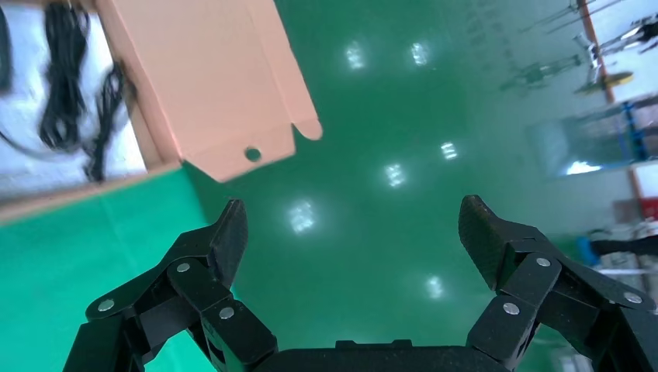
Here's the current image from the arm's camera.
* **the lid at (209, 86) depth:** 45.7 cm
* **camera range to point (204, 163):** 43.3 cm
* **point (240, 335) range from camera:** 7.7 cm
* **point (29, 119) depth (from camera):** 36.7 cm
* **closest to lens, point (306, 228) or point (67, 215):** Point (67, 215)
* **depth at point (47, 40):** 38.9 cm
